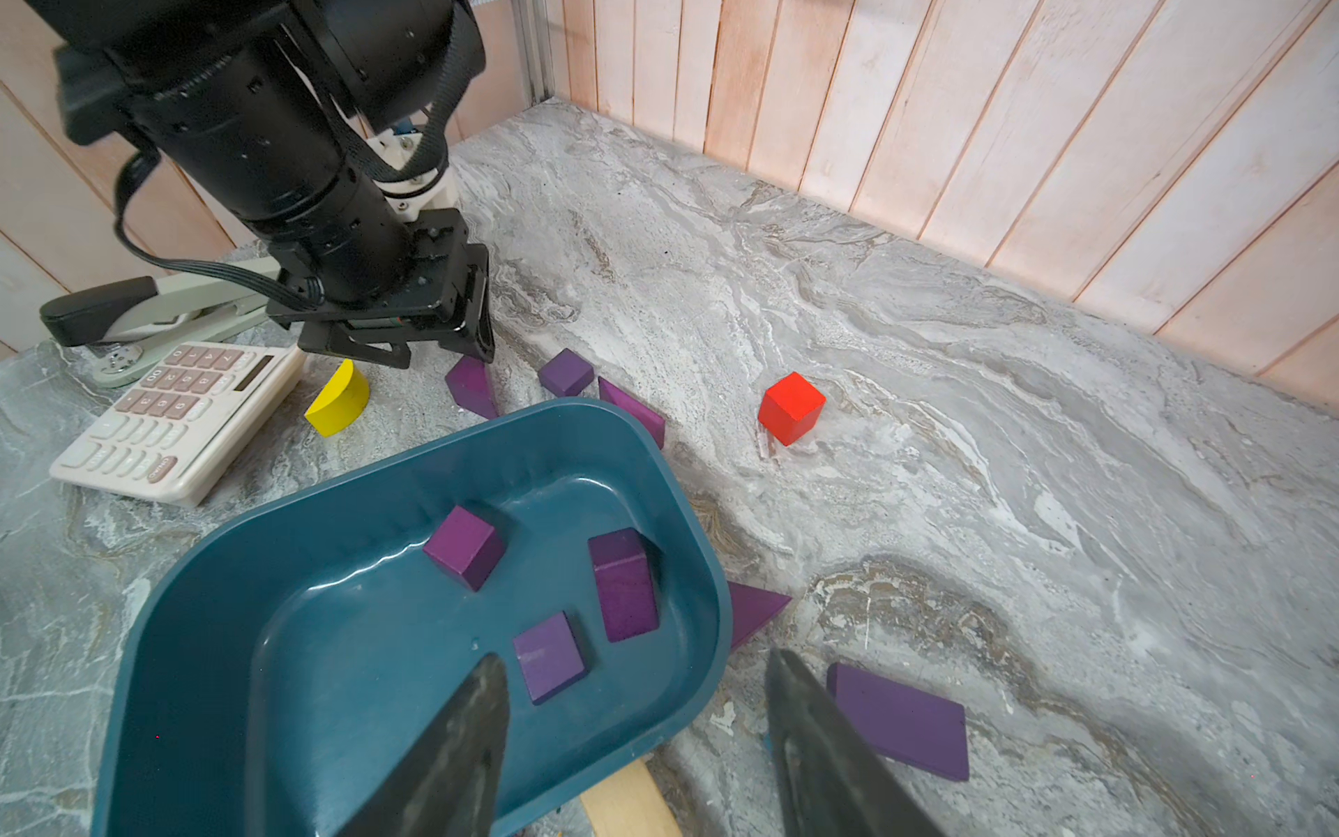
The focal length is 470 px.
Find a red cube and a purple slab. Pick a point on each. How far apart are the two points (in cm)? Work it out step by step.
Red cube: at (792, 402), depth ≈ 31.9 cm
Purple slab: at (546, 646), depth ≈ 24.5 cm
Gap across the image ≈ 19.5 cm
Depth gap = 31.9 - 24.5 = 7.4 cm
Distance = sqrt(gap across the image^2 + depth gap^2) = sqrt(19.5^2 + 7.4^2) = 20.9 cm
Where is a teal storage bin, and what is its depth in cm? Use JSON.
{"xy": [304, 640], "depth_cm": 26.2}
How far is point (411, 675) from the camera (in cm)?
25.1
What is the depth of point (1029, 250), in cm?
44.1
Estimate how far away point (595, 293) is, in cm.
43.2
